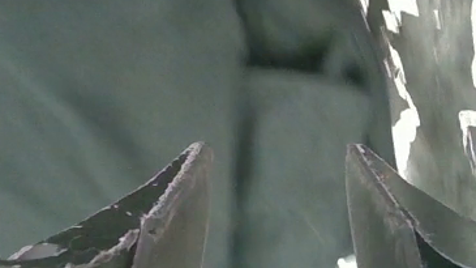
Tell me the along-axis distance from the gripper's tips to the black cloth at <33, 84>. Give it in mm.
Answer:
87
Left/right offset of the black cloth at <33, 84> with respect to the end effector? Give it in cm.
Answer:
12.4 left
